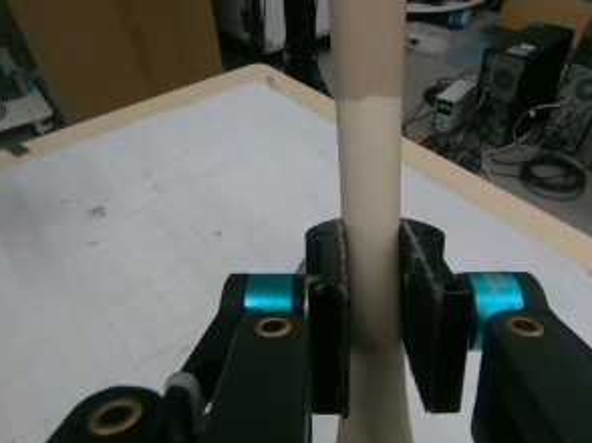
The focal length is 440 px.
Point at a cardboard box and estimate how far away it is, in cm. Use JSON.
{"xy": [119, 51], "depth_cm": 178.5}
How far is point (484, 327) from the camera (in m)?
0.070
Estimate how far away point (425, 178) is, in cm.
54.1
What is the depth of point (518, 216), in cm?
48.7
